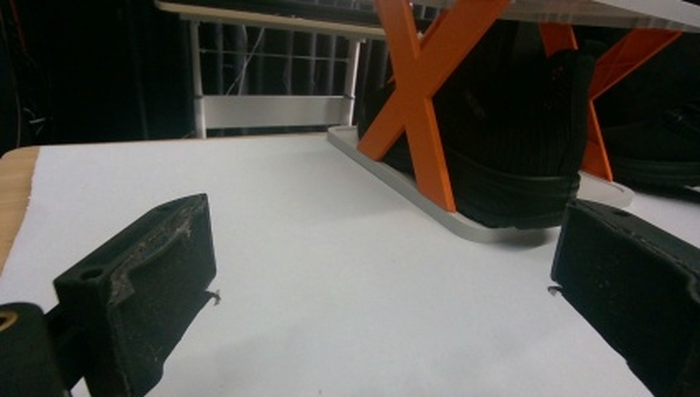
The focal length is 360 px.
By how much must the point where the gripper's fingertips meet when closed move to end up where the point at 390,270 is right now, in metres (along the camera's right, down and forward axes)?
(0.015, 0.036, 0.107)

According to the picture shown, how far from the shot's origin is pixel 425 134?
285 millimetres

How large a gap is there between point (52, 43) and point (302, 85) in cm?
118.8

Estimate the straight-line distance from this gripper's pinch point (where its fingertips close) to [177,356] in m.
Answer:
0.11

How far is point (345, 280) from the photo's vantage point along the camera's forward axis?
8.16 inches

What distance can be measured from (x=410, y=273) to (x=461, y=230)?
6.8 cm

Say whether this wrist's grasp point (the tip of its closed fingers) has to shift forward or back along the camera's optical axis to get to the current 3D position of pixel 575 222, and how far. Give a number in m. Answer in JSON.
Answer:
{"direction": "back", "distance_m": 0.027}

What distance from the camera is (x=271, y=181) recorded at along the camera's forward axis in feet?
1.04

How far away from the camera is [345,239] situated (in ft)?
0.81

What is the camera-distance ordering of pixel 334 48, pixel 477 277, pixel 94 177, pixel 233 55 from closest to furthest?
pixel 477 277
pixel 94 177
pixel 233 55
pixel 334 48

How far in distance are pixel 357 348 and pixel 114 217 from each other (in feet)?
0.61

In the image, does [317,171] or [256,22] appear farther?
[256,22]

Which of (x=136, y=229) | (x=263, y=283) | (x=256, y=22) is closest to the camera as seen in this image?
(x=136, y=229)

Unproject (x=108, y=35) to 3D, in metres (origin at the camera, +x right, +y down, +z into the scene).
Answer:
(-0.924, -0.623, 1.356)

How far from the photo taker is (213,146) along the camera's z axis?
1.240 feet

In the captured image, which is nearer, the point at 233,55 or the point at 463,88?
the point at 463,88

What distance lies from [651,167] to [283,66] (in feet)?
6.40

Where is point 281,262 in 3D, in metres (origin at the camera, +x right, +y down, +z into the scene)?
(-0.041, 0.038, 0.215)

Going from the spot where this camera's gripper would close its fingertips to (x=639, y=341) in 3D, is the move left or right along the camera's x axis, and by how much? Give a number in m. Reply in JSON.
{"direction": "right", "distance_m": 0.047}

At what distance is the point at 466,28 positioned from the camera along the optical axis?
0.785ft

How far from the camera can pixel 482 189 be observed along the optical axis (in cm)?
25.9

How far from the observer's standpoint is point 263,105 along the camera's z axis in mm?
1738

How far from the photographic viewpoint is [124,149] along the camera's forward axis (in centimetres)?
34.3

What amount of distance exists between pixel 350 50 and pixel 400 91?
1.64 meters

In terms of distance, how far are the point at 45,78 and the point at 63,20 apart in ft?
0.83

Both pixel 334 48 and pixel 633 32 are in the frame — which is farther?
pixel 334 48

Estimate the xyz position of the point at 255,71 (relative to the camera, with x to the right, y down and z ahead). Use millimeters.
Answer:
(-535, -714, 2014)
